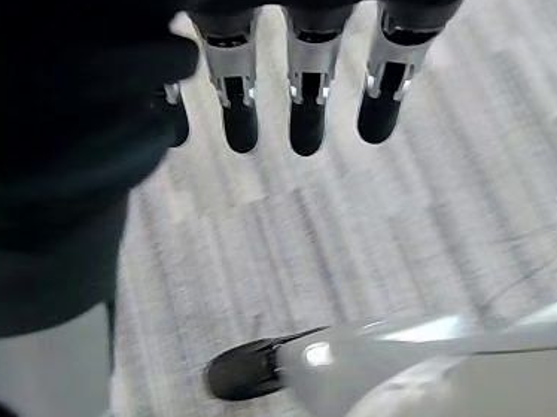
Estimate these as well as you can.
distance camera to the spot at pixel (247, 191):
677 millimeters.
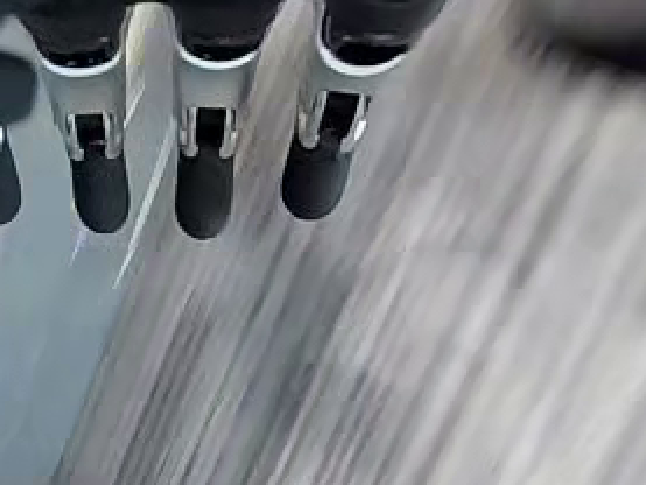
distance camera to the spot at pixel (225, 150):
178 millimeters.
